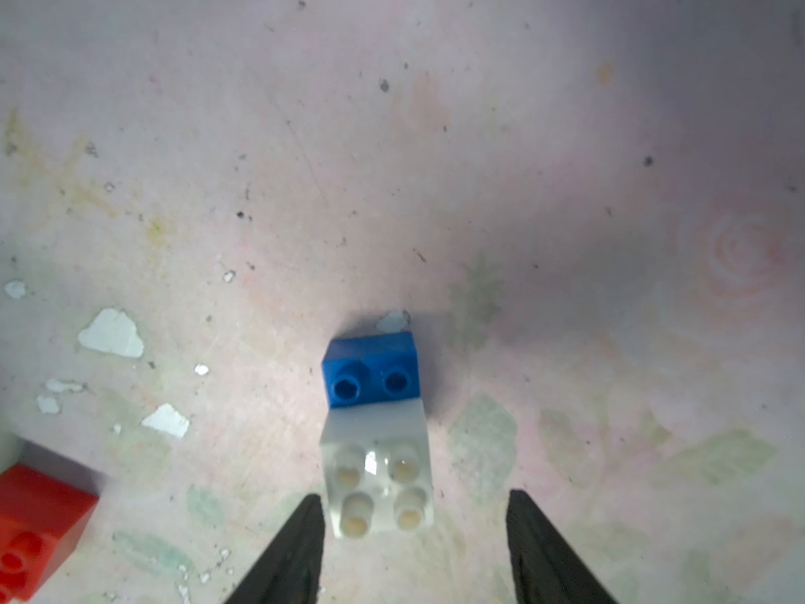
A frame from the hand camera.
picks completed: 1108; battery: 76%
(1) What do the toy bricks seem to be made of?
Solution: plastic
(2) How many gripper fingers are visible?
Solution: two
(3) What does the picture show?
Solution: A white toy brick next to a blue one on a worn, faded floral surface, with a red brick at the left edge and two dark gripper fingers at the bottom.
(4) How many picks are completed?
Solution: 1108 picks
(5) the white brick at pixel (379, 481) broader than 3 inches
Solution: no
